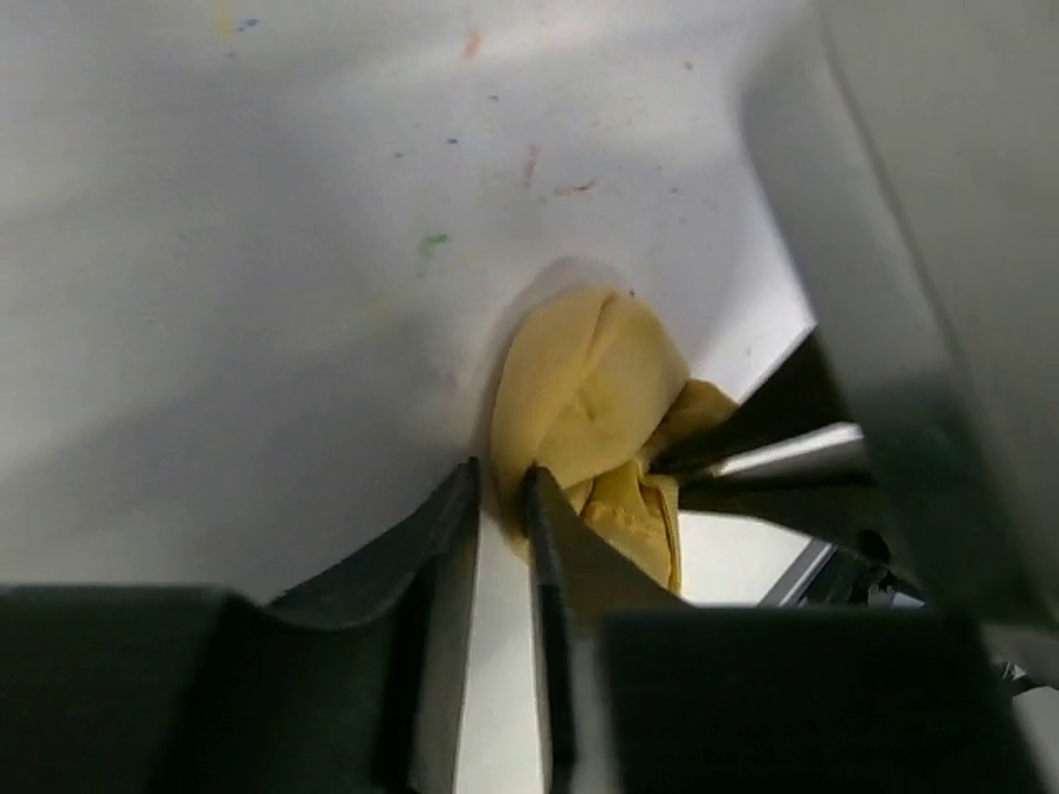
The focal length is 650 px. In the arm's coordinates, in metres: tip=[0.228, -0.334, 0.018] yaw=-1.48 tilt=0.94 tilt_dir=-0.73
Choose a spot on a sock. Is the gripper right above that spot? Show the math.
Sock: at (593, 394)
Spot straight below the gripper: (501, 478)
Error right in the image ≈ 0.025 m
Error up in the image ≈ 0.016 m
Image right, in the arm's axes = (cos(yaw), sin(yaw)) = (cos(-1.48), sin(-1.48)) = (0.091, -0.996)
Image up, in the arm's axes = (-sin(yaw), cos(yaw)) = (0.996, 0.091)
Move = error right × image right + error up × image up = 0.025 × (0.091, -0.996) + 0.016 × (0.996, 0.091) = (0.018, -0.023) m
New position = tip + move = (0.228, -0.334) + (0.018, -0.023) = (0.246, -0.357) m
Length of the move = √(0.018² + (-0.023)²) = 0.029 m
Lined up (within 0.02 m)? 0.029 ≥ 0.02, so no
